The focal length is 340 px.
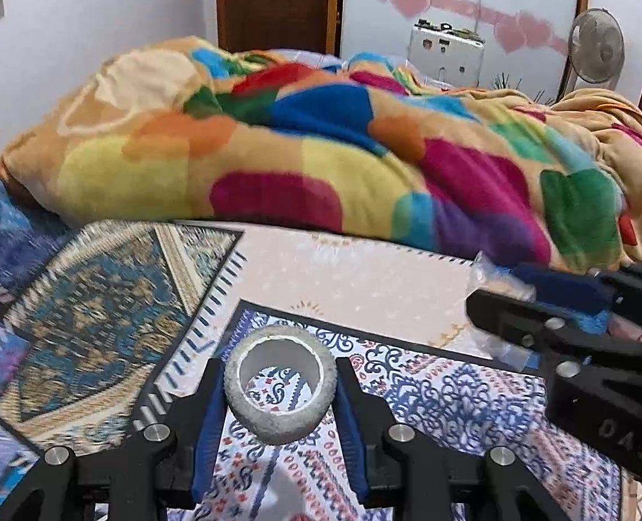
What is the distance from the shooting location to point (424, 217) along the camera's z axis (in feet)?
1.132

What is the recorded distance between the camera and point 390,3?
1469mm

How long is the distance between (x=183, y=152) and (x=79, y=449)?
0.983 feet

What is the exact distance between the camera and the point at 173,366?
200mm

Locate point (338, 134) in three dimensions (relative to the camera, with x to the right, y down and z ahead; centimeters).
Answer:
(2.4, -14.9, 38.6)

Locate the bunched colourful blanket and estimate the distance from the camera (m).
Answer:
[307, 145], 0.360 m

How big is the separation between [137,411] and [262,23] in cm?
271.6

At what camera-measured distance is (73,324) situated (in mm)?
214

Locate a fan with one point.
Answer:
[597,45]

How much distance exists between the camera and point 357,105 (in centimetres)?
39.4

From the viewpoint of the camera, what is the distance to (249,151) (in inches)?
13.47

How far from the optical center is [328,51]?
1711 mm

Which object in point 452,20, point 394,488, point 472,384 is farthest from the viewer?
point 452,20

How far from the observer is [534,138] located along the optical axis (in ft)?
1.283

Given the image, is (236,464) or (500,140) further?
(500,140)

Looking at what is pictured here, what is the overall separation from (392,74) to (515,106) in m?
0.314

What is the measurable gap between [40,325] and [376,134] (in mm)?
396

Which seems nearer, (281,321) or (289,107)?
(281,321)

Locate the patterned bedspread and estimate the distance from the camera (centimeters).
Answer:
(101, 313), 22.6 centimeters

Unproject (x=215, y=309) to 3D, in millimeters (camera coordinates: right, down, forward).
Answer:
(-76, 35, 238)

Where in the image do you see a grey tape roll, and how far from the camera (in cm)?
[279,389], 19.7 cm
